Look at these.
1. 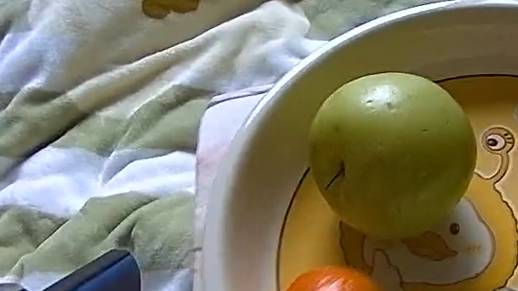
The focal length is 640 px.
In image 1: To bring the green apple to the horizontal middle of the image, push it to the left.
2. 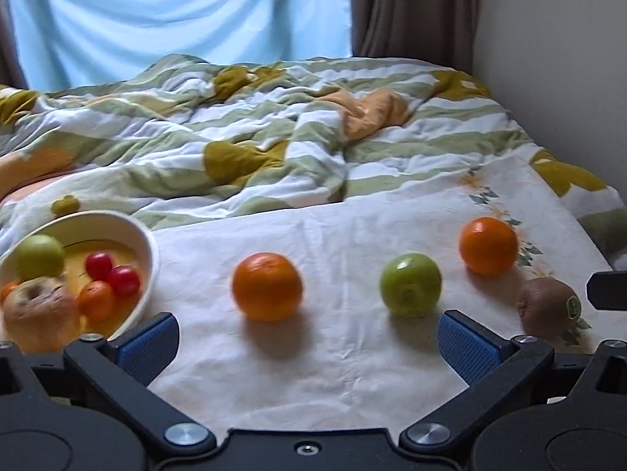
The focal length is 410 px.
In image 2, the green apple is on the right.
